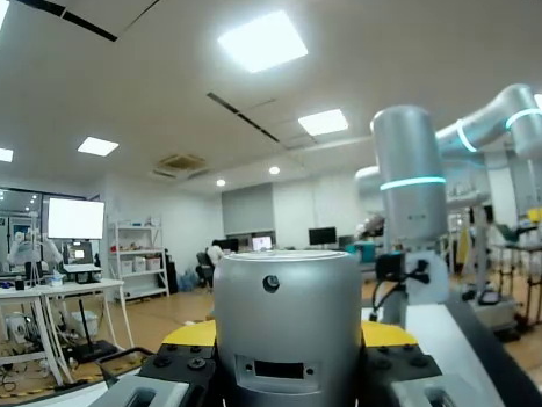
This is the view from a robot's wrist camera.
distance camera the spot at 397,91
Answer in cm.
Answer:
251.6 cm
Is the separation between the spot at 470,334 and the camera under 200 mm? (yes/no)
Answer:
no
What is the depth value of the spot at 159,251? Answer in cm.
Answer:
472.9 cm
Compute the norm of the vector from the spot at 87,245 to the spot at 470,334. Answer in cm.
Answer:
268.5 cm
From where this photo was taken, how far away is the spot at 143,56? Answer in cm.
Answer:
174.5 cm
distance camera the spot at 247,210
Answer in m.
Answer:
5.748 m
